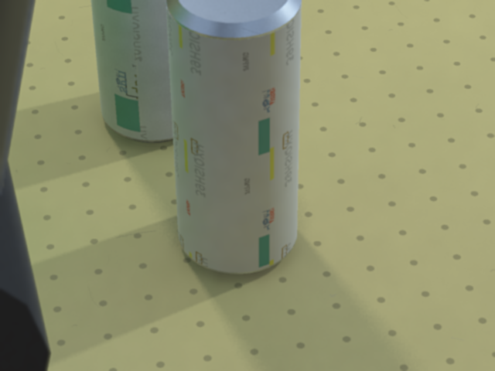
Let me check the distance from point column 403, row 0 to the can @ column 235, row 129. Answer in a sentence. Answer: The segment joining point column 403, row 0 and the can @ column 235, row 129 has a length of 24.6 centimeters.
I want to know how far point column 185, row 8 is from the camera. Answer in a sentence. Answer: Point column 185, row 8 sits 57.8 centimeters from the camera.
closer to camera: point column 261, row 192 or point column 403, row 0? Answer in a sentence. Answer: In the depth comparison of point column 261, row 192 and point column 403, row 0, the closer one is point column 261, row 192.
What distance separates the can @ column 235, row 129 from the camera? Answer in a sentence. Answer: The distance between the lens and the can @ column 235, row 129 is 60.0 centimeters.
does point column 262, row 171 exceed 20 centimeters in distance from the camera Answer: Yes.
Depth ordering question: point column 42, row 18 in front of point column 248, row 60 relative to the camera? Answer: No.
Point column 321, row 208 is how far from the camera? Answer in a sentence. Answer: The distance between the lens and point column 321, row 208 is 69.1 centimeters.
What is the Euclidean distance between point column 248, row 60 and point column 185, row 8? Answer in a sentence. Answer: Point column 185, row 8 lies at a distance from point column 248, row 60 of about 3.2 centimeters.
